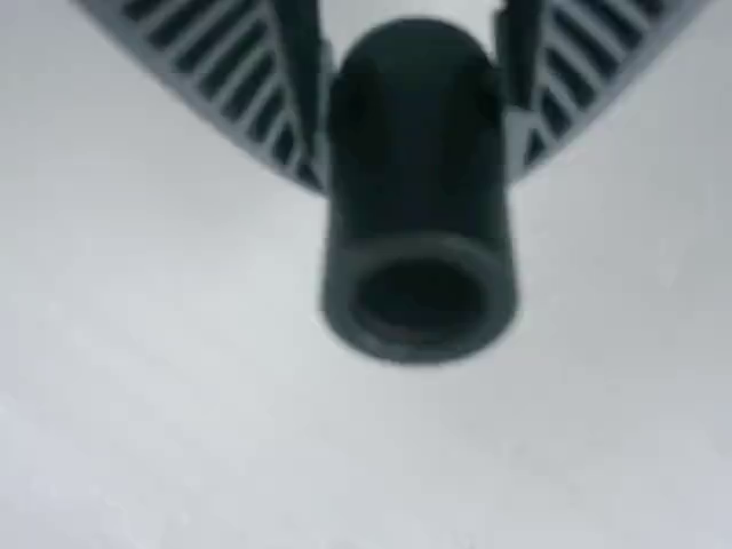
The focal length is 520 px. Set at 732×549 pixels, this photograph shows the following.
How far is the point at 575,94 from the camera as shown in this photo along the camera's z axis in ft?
0.20

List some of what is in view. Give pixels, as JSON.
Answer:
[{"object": "black sleeve", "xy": [418, 229]}]

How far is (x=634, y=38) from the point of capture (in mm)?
55

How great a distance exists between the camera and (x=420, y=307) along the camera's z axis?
0.229ft

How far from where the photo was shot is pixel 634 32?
0.06 m
